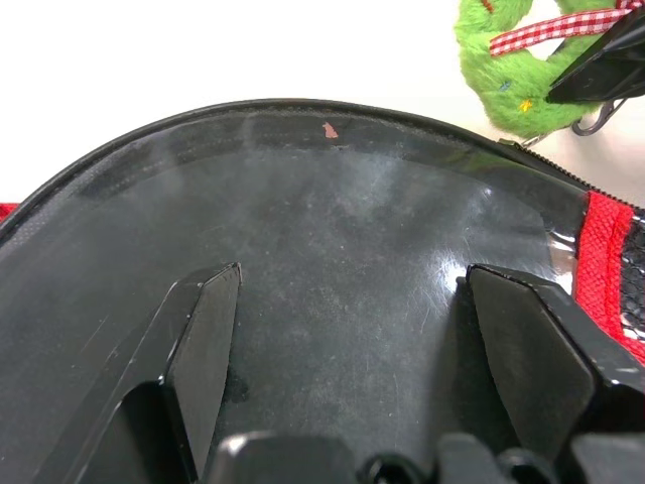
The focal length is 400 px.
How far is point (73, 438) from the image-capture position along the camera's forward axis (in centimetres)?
5.3

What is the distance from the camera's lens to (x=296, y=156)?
5.57 inches

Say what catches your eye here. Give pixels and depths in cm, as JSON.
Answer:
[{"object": "case", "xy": [343, 221], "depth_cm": 12.4}]

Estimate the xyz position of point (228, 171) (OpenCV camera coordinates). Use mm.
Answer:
(-32, -24, 139)

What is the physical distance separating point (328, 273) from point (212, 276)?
0.037 m

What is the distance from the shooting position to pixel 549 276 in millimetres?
106

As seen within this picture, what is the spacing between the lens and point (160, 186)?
0.136 meters

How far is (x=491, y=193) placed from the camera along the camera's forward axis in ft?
0.417

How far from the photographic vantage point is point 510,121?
144 mm

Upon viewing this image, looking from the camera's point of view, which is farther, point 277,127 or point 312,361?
point 277,127

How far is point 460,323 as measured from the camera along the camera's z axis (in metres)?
0.101

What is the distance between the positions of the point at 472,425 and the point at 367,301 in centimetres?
3.8

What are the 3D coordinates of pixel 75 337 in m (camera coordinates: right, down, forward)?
(-0.066, 0.025, 0.106)

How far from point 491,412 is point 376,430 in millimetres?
25

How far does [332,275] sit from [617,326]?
73 mm

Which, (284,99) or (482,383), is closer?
(482,383)

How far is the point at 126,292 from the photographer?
0.372ft
